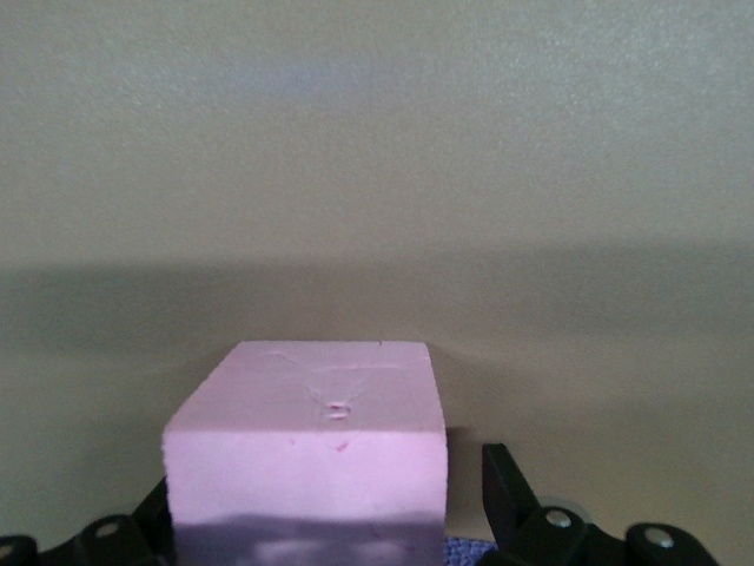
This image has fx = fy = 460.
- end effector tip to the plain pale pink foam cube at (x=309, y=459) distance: 6.6 cm
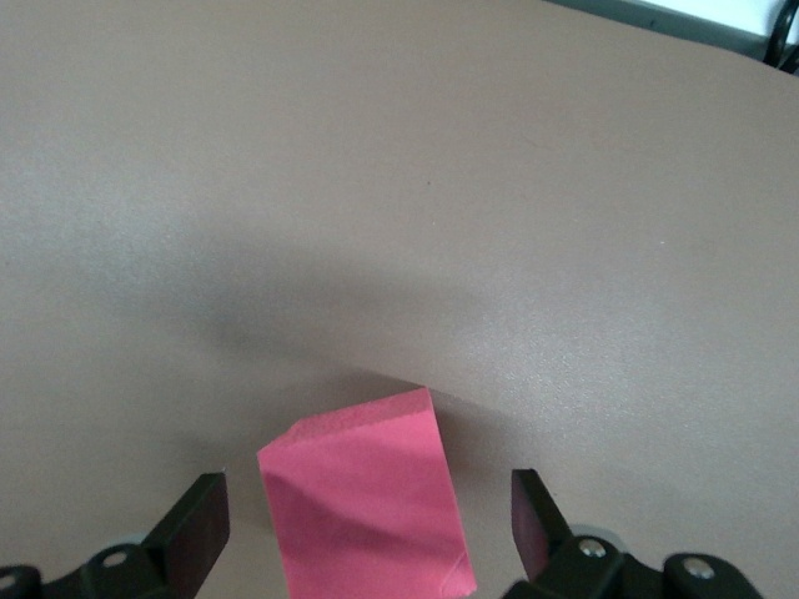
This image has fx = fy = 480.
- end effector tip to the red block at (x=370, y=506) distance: 1.1 cm
